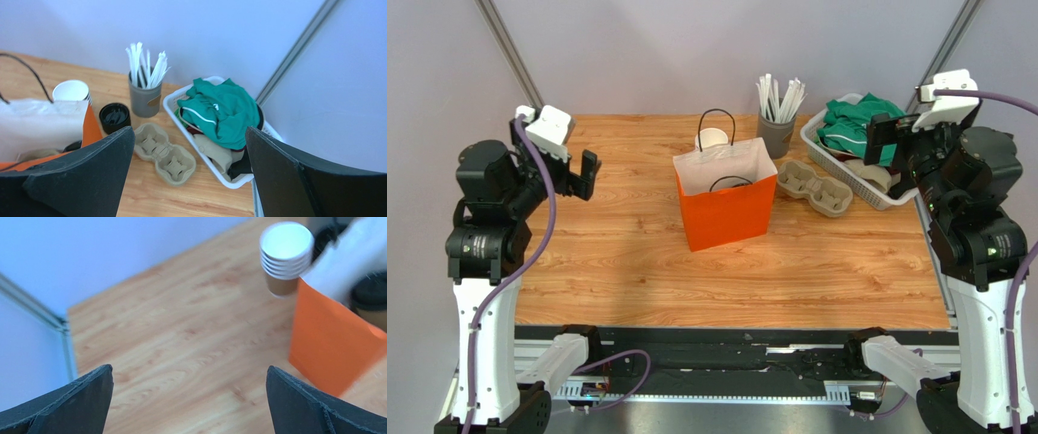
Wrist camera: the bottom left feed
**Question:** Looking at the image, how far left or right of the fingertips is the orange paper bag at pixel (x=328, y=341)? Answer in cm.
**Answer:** About 17.9 centimeters right, I think.

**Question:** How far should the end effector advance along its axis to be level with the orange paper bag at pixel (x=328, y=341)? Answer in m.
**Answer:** Roughly 0.145 meters ahead of the tips.

